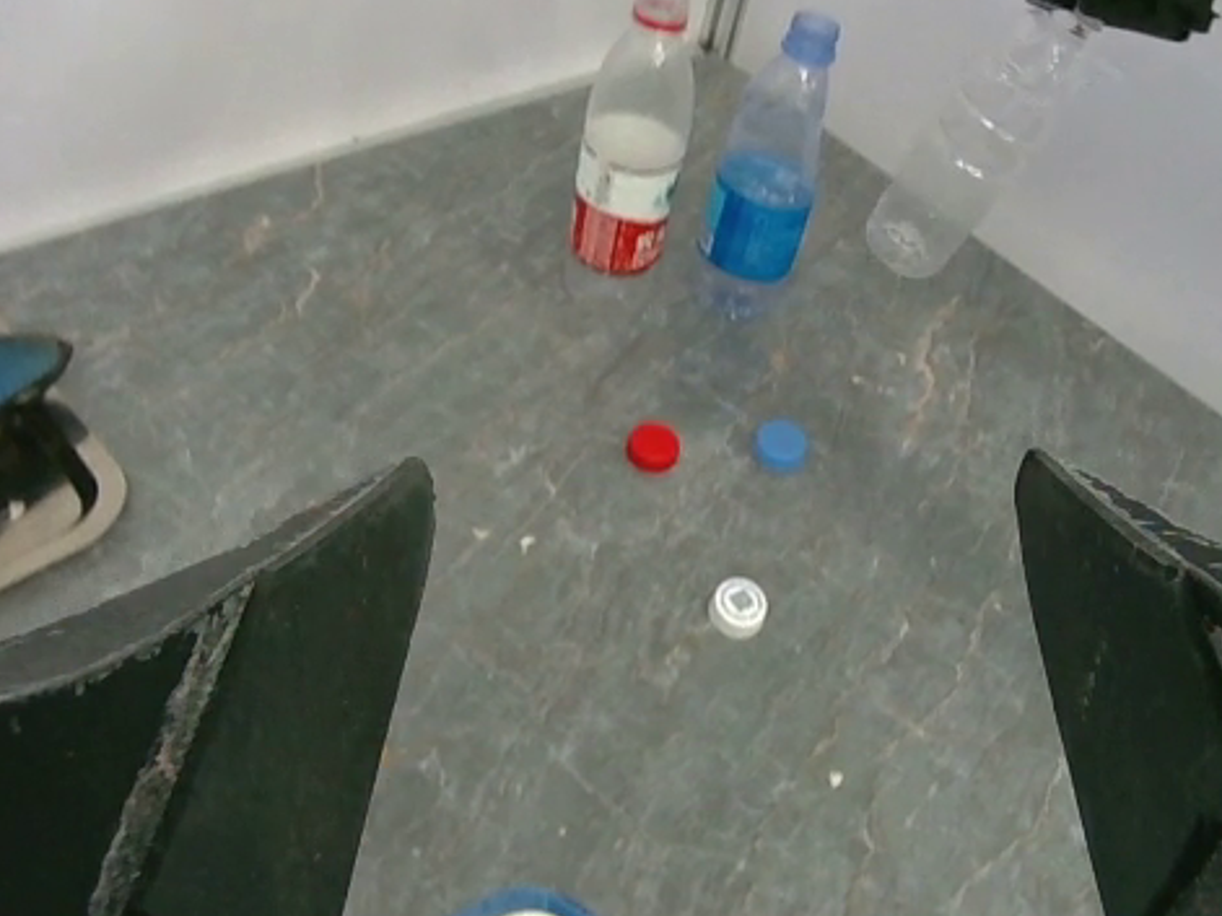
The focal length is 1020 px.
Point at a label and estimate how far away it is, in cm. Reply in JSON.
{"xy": [621, 211], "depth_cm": 62.5}
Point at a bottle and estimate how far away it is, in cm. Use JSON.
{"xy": [758, 211], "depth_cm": 65.0}
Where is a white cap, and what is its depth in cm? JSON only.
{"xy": [740, 600], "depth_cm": 55.8}
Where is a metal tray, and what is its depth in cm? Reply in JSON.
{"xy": [37, 489], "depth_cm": 50.6}
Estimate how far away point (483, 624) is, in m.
0.516
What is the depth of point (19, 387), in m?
0.513
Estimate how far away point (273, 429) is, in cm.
56.7
